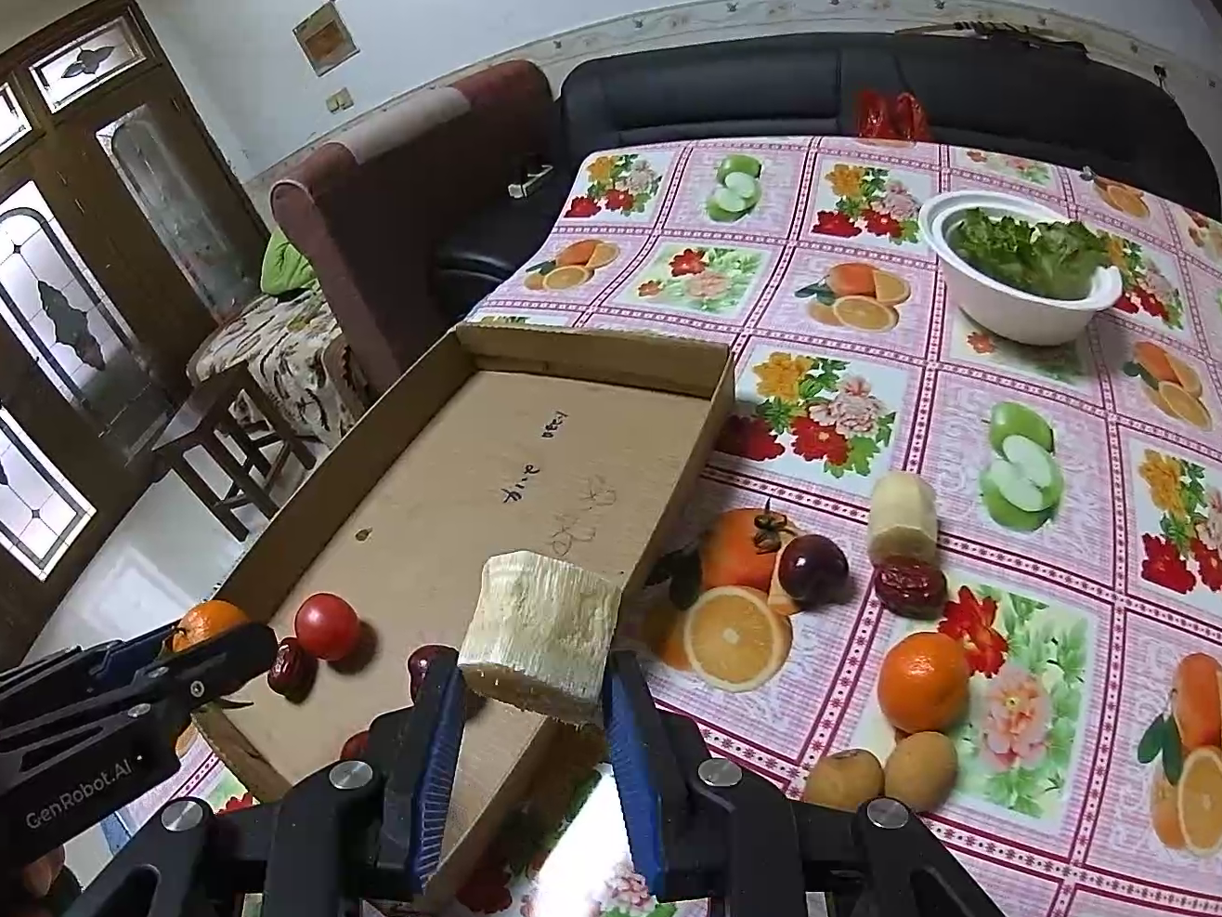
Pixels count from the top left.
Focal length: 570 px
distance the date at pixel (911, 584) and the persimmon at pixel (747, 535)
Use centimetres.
That's roughly 8.2 cm.
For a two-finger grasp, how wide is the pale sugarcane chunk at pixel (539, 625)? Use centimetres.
That'd be about 2.9 cm.
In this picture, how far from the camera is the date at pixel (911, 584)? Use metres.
Roughly 0.186 m.
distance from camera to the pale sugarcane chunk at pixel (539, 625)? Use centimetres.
About 11.4 cm.
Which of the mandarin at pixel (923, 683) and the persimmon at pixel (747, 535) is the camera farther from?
The persimmon is the farther one.
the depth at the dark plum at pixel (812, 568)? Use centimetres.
Looks like 20.5 cm.
